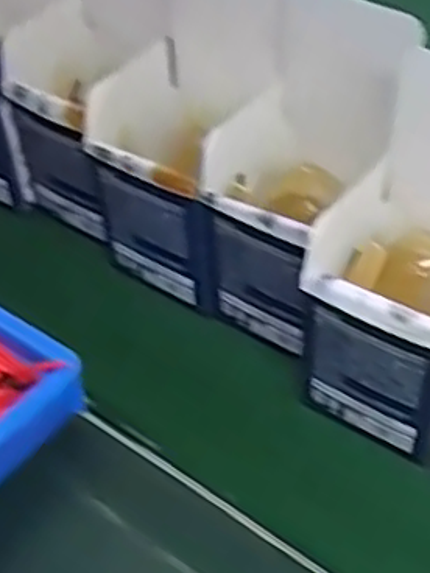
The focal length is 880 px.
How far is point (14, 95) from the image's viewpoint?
580 millimetres

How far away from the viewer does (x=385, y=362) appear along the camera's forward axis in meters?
0.431

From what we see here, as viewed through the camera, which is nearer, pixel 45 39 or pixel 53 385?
pixel 53 385

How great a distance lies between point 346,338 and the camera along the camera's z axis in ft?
1.437

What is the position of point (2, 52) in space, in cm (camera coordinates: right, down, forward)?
(-12.8, -14.1, 56.1)

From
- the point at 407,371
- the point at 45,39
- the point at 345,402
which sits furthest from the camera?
the point at 45,39

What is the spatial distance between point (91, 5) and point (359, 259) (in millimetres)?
263

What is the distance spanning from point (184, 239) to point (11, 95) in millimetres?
155

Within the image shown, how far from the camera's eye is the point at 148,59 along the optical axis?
541 millimetres

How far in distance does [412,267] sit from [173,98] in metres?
0.202

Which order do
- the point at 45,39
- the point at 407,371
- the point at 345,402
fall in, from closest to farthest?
the point at 407,371
the point at 345,402
the point at 45,39

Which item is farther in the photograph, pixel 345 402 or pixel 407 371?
pixel 345 402

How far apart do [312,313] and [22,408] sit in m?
0.152

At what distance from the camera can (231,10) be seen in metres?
0.500

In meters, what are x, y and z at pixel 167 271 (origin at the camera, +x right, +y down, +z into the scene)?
(-0.029, -0.009, 0.548)

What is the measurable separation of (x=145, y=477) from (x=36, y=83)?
0.264 metres

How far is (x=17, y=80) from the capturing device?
572 millimetres

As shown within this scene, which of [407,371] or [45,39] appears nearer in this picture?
[407,371]

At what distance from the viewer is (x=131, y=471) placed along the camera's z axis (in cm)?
45.9

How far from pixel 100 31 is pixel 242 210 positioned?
198mm

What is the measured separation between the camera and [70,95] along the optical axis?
58.4cm

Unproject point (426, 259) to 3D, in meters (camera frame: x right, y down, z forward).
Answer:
(0.109, -0.014, 0.456)

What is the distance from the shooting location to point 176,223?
51.7 centimetres
